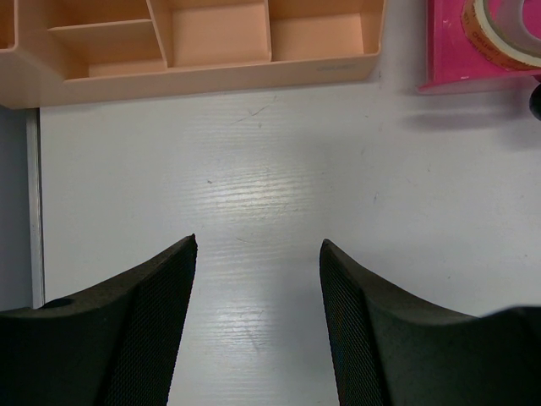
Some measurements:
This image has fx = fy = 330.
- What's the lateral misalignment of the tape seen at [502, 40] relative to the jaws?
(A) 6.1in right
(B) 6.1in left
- A
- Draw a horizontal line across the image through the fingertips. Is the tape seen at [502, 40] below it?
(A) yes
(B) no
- B
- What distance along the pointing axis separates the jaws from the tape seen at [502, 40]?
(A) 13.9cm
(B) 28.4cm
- A
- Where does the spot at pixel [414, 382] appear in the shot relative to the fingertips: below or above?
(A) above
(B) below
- B
